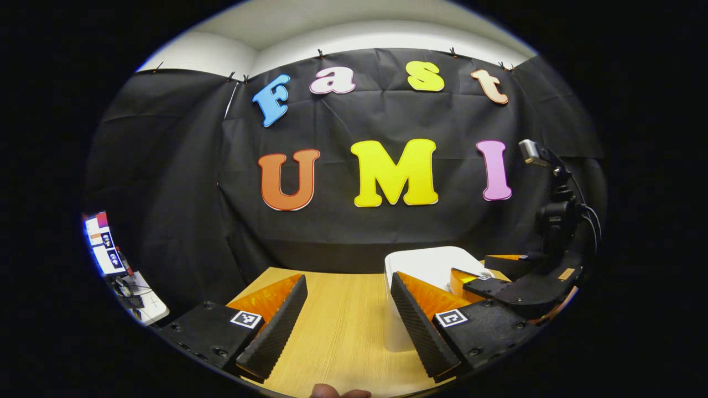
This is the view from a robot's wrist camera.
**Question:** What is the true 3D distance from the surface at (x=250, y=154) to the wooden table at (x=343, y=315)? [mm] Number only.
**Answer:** 808

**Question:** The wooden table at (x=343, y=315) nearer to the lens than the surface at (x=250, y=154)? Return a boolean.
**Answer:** true

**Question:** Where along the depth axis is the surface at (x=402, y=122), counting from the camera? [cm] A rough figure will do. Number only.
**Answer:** 61

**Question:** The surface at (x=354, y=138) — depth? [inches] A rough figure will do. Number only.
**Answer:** 25

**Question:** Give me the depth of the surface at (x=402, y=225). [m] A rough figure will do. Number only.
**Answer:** 0.64

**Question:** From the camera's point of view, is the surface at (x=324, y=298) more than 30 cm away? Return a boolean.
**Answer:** true

